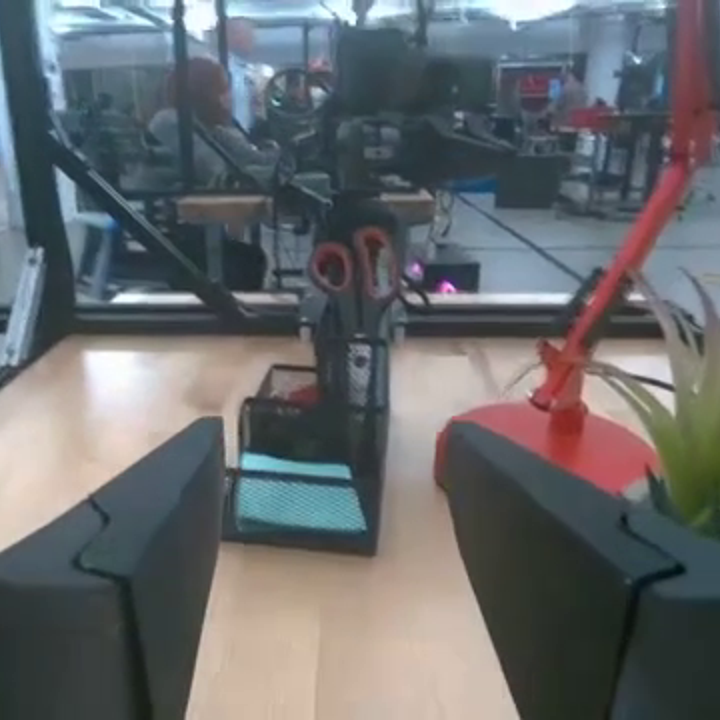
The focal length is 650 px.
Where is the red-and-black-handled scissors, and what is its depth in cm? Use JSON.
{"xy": [353, 271], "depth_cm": 52.1}
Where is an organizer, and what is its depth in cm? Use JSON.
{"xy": [305, 479], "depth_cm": 43.8}
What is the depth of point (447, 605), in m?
0.35
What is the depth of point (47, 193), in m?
0.75
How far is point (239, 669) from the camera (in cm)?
31.0
